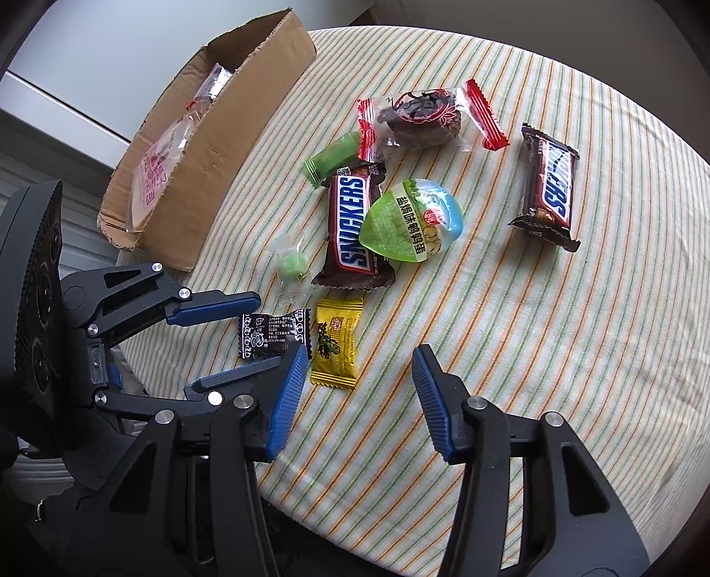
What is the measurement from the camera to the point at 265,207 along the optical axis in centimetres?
15.9

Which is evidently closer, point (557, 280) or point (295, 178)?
point (557, 280)

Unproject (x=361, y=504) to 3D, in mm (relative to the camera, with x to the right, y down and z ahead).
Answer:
(1, 108, 98)

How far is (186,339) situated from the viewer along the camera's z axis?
0.154m

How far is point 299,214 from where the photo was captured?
0.486 feet

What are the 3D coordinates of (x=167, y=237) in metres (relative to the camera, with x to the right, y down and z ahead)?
(-0.126, -0.028, 0.145)

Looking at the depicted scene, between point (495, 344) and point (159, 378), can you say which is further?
point (159, 378)

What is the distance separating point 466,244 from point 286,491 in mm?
157

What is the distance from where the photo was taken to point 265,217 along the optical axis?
156 mm

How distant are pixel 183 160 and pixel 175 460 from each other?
15.9 centimetres

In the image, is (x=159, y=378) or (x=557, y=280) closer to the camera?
(x=557, y=280)

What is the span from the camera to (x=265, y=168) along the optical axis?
17.0cm

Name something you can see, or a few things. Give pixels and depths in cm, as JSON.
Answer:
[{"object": "yellow candy", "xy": [335, 344], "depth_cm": 12.1}, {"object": "striped table", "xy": [555, 355], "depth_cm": 9.1}]

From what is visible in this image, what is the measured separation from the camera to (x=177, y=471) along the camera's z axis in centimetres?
4.3

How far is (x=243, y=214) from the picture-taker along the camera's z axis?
0.163 m

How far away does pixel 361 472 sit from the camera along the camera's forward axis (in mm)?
103

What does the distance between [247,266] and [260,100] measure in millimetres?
135

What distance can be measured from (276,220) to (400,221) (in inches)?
3.11
